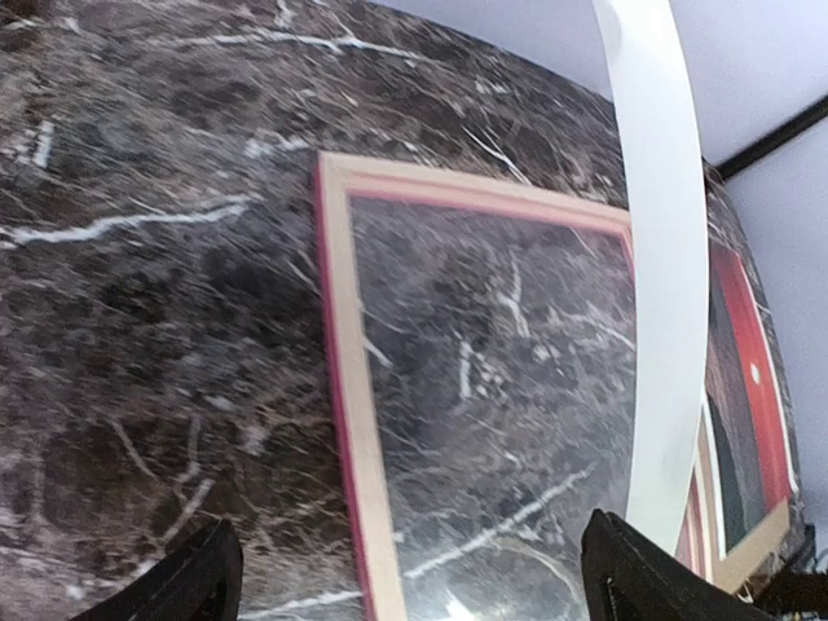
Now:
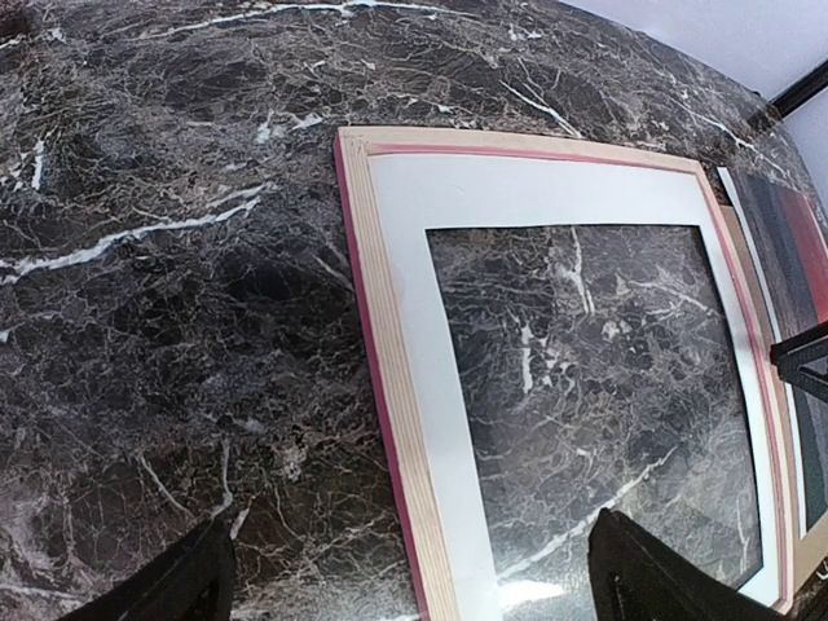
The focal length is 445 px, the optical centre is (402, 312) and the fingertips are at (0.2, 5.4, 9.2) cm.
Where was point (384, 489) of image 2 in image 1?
[334, 471]
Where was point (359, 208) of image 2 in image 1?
[330, 226]
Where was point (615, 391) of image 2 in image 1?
[542, 406]
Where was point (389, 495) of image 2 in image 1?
[339, 477]
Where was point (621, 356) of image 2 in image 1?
[549, 376]
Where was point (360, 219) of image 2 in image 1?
[331, 235]
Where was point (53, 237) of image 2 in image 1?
[52, 212]
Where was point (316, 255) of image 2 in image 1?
[290, 261]
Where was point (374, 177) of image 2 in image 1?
[346, 200]
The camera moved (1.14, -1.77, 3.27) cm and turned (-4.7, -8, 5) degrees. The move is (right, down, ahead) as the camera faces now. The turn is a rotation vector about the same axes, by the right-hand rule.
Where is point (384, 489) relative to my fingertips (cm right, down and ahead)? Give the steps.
Match in image 1: (334, 471)
Lens distortion: small
Corrected for the turn = (334, 471) rotated by (4.7, 8, -5) degrees = (410, 432)
Disparity in y = 432 - 489 = -57 px
Pixels from centre = 432 - 312 = 120 px
Depth = (focal length * move down - pixels from centre * move ahead) / disparity = (445 * (-1.77) - 120 * 3.27) / (-57) = (-787.65 - 392.4) / (-57) = -1180.05 / (-57) = 20.7 cm
Right of the camera ~ -0.9 cm
Down from the camera ~ 8.7 cm
From the fingertips = (right, down, depth) - fingertips = (-0.9, 8.7, 20.7) - (0.2, 5.4, 9.2) = (-1.1, 3.3, 11.5) cm
Between the fingers? no
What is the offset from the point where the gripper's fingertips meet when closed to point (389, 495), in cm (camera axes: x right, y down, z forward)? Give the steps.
Match in image 1: (339, 477)
Lens distortion: small
Corrected for the turn = (339, 477) rotated by (4.7, 8, -5) degrees = (415, 438)
Disparity in y = 438 - 495 = -57 px
Pixels from centre = 438 - 312 = 126 px
Depth = (focal length * move down - pixels from centre * move ahead) / disparity = (445 * (-1.77) - 126 * 3.27) / (-57) = (-787.65 - 412.02) / (-57) = -1199.67 / (-57) = 21.0 cm
Right of the camera ~ -0.7 cm
Down from the camera ~ 9.2 cm
From the fingertips = (right, down, depth) - fingertips = (-0.7, 9.2, 21.0) - (0.2, 5.4, 9.2) = (-0.9, 3.8, 11.8) cm
Between the fingers? no
